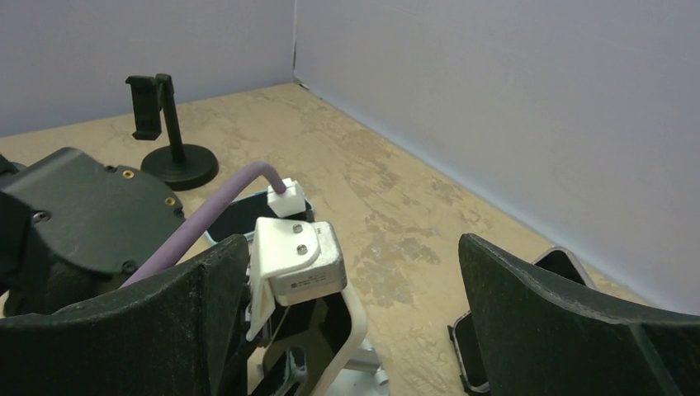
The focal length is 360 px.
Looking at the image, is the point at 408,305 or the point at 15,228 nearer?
the point at 15,228

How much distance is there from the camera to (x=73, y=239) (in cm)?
13.5

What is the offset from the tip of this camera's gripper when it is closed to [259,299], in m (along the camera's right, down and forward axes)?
(-0.047, 0.033, 0.030)

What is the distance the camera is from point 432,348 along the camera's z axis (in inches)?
15.43

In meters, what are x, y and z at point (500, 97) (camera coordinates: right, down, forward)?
(0.229, -0.169, 0.568)

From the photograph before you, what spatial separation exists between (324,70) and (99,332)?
0.84 meters

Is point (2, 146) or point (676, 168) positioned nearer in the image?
point (676, 168)

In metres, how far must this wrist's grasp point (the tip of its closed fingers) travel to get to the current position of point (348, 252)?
0.34

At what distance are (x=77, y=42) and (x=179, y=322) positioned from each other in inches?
28.31

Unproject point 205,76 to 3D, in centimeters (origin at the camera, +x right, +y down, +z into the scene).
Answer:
(-32.7, -27.7, 77.2)

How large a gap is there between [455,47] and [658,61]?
275mm

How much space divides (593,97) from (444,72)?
0.24 meters

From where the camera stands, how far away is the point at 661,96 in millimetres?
428

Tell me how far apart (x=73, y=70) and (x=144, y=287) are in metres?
0.72

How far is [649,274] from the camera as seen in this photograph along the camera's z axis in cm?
50.2

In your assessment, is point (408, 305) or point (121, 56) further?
point (121, 56)

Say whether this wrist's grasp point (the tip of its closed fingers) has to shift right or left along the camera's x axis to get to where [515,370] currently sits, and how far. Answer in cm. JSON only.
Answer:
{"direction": "right", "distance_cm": 4.5}

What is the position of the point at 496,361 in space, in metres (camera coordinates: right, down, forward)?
(0.043, 0.049, 0.110)

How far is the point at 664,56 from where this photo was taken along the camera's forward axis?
16.33 inches

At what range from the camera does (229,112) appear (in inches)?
29.00

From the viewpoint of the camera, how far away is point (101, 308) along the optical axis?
74mm

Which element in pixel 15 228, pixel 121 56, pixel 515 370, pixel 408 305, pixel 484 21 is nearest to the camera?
pixel 515 370

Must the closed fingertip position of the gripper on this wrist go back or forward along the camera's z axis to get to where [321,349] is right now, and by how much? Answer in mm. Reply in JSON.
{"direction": "forward", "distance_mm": 79}

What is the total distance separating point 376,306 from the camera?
423 millimetres

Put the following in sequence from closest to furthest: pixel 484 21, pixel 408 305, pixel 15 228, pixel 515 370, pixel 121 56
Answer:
pixel 515 370, pixel 15 228, pixel 408 305, pixel 484 21, pixel 121 56

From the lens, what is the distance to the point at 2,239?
14.5 centimetres

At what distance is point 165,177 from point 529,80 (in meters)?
0.56
